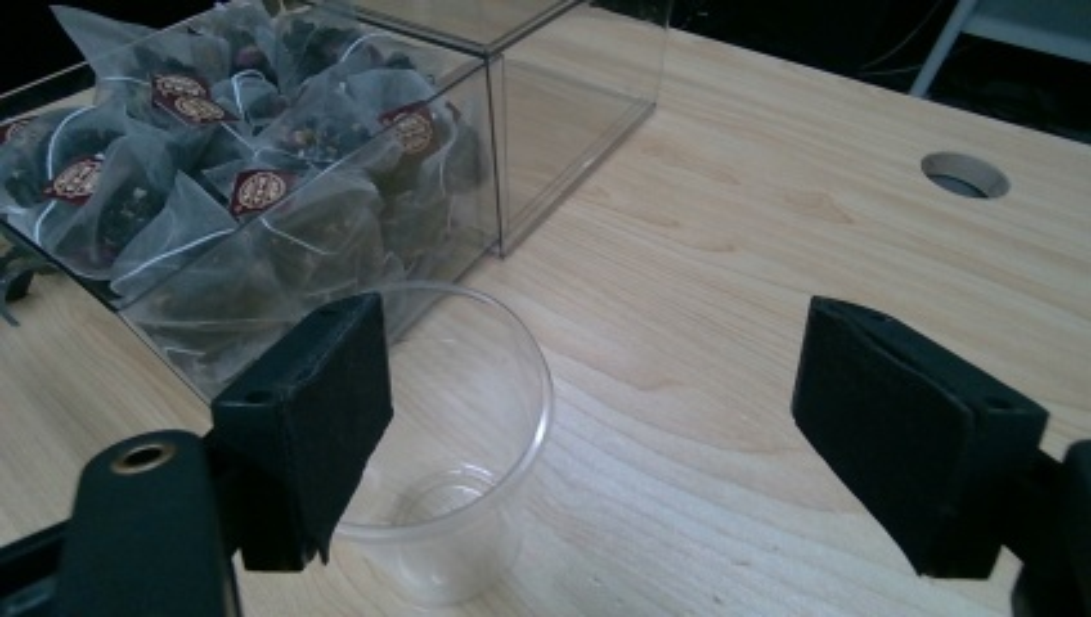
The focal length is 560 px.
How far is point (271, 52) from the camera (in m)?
0.237
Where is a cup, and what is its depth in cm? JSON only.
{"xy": [451, 533], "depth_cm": 13.8}
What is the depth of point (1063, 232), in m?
0.313
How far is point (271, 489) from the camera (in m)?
0.068
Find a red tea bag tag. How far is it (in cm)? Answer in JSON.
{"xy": [263, 186], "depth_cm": 18.3}
